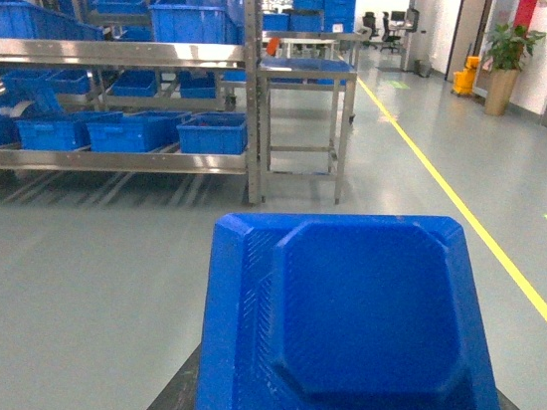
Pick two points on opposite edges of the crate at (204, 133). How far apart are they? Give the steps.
Physical size: about 35.8 cm
Edge pixels: (180, 133), (246, 133)
Size in pixels = 246 - 180 = 66 px
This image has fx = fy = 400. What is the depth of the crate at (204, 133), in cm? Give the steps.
Distance from the camera = focal length * physical size / size in pixels = 400 * 35.8 / 66 = 217.0 cm
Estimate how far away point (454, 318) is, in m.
0.063
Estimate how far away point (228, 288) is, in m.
0.065
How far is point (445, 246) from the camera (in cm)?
6.7
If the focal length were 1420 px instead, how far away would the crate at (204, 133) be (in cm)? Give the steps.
Distance from the camera = focal length * physical size / size in pixels = 1420 * 35.8 / 66 = 770.2 cm
